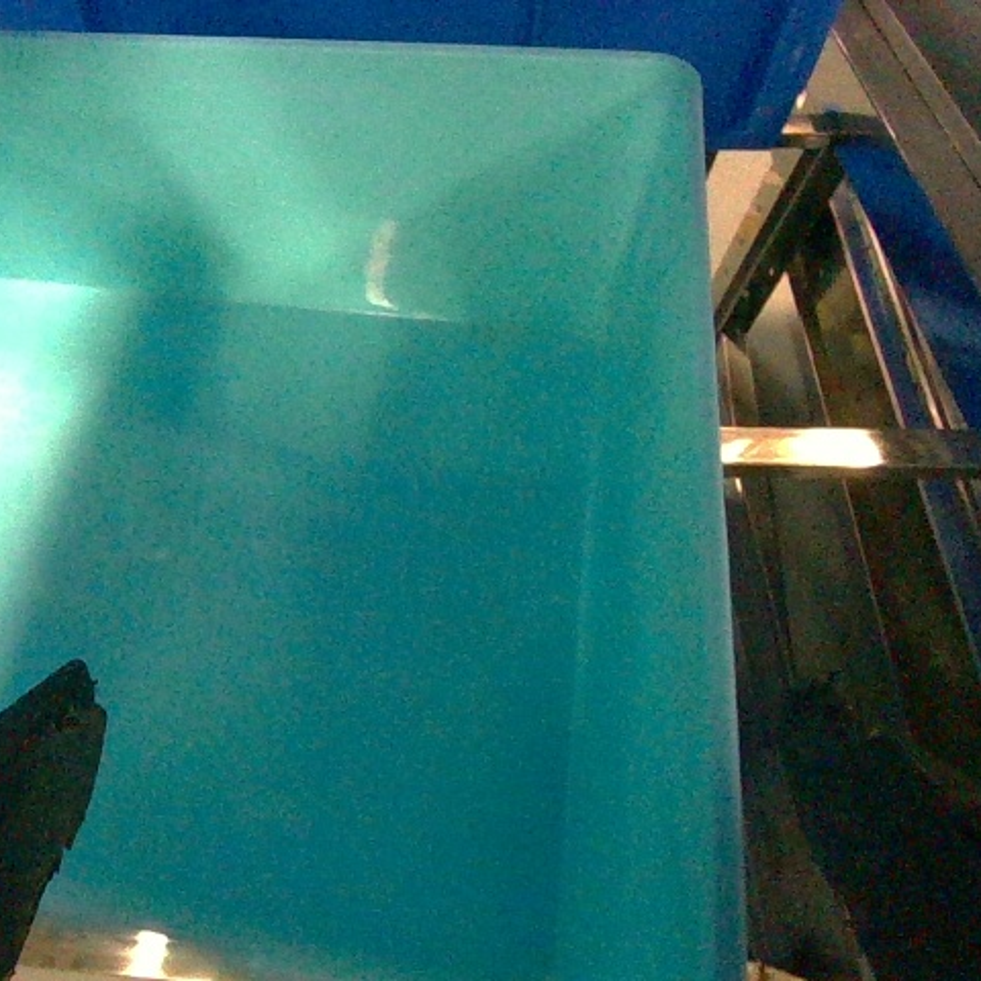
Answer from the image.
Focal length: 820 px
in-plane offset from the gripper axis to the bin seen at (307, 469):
Left by 1.4 inches; down by 2.6 inches
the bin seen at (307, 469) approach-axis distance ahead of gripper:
7.3 inches
